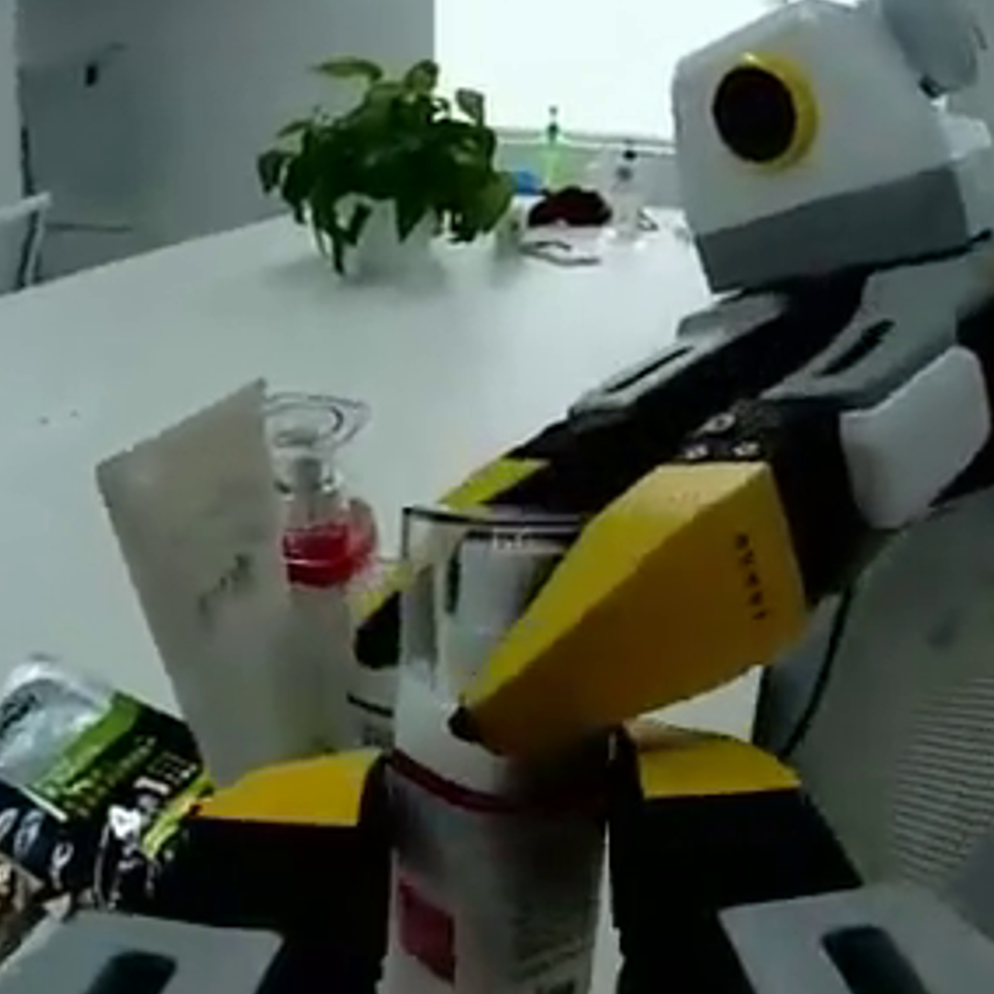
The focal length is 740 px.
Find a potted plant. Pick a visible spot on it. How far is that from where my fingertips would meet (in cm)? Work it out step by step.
Where the fingertips would meet: pixel (472, 678), depth ~ 12.4 cm
Potted plant: pixel (404, 159), depth ~ 100.4 cm
Forward = object depth - fingertip depth = 100.4 - 12.4 = 88.0 cm
Right of the fingertips ~ -11.3 cm
Down from the fingertips ~ -37.8 cm
Distance = sqrt(forward**2 + right**2 + down**2) = sqrt(88.0**2 + (-11.3)**2 + (-37.8)**2) = 96.4 cm
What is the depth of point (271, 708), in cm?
20.0
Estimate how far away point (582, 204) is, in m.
1.594
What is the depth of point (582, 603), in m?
0.085
